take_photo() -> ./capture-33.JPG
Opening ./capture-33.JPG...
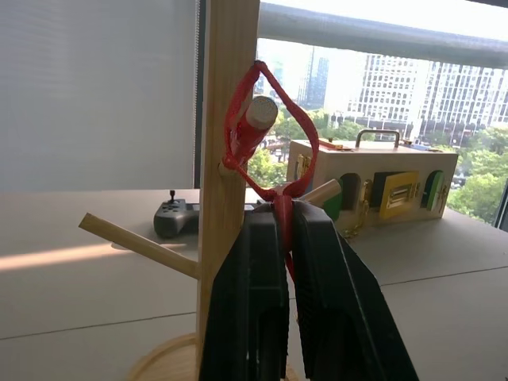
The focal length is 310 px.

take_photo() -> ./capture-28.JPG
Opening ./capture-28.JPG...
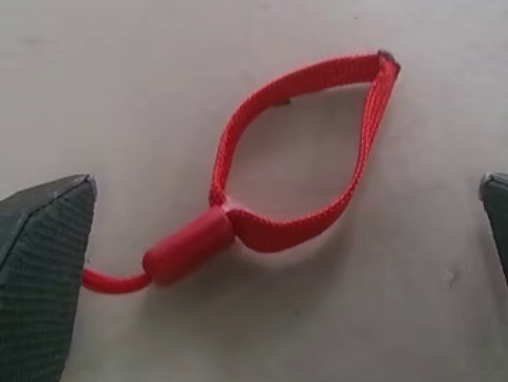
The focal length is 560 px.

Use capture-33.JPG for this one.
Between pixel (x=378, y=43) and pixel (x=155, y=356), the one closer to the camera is pixel (x=155, y=356).
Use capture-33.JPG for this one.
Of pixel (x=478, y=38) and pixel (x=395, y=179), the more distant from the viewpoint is pixel (x=478, y=38).
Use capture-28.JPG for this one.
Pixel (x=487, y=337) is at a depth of 3.8 in.
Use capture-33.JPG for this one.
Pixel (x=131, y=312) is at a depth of 11.3 in.
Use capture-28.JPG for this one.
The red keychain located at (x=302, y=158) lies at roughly 4.4 in from the camera.
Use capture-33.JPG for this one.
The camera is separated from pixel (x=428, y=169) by 22.1 in.
